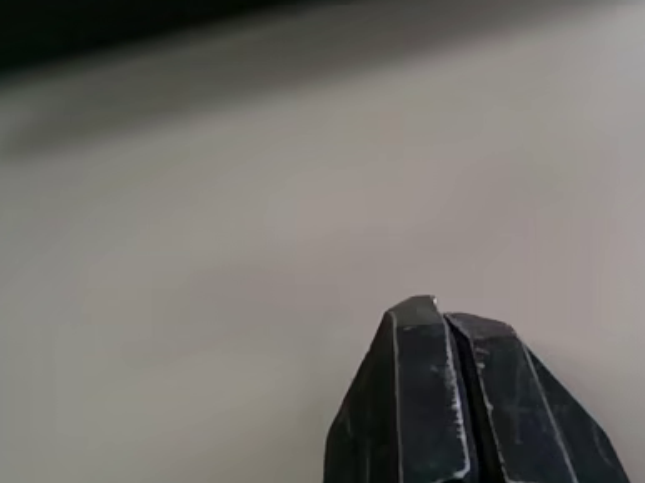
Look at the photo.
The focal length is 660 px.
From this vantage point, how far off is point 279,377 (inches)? Approximately 3 inches.
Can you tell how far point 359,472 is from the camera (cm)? Depth: 6 centimeters.
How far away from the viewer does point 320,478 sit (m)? It's 0.07 meters away.
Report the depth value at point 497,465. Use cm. It's 6 centimeters away.
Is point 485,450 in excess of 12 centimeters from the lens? no
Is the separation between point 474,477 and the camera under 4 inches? yes
